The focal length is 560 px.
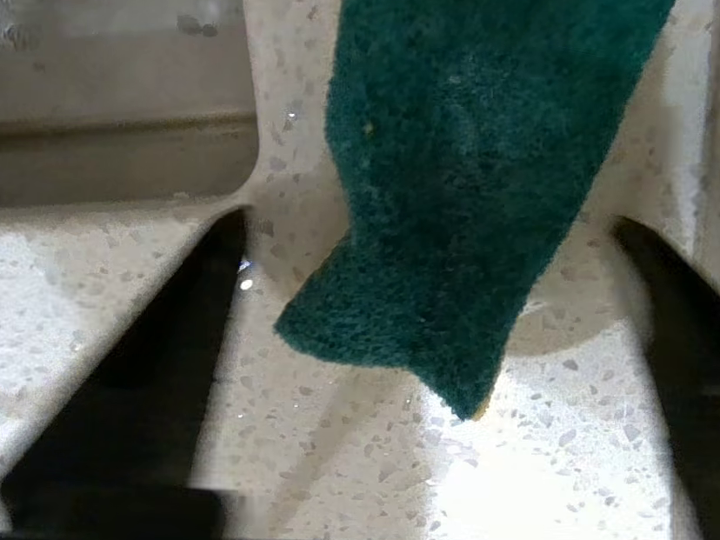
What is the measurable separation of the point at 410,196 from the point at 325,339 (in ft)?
0.110

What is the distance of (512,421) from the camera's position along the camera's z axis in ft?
0.469

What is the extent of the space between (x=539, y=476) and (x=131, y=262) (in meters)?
0.117

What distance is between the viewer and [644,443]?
0.143 meters

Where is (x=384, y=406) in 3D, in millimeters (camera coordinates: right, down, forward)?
(6, 35, 143)

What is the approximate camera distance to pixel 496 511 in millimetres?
149

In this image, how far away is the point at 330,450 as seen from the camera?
0.145 meters

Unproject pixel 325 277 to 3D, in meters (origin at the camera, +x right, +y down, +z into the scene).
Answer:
(-0.007, 0.001, 0.112)

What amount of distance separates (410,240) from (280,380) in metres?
0.055

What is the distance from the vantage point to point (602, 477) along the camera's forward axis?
14.5cm

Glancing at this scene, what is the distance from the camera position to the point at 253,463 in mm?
147

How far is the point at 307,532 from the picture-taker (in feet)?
0.508

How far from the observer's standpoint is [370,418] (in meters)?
0.144

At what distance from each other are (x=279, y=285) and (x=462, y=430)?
60mm

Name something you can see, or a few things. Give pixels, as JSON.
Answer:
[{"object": "sponge", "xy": [482, 158]}]
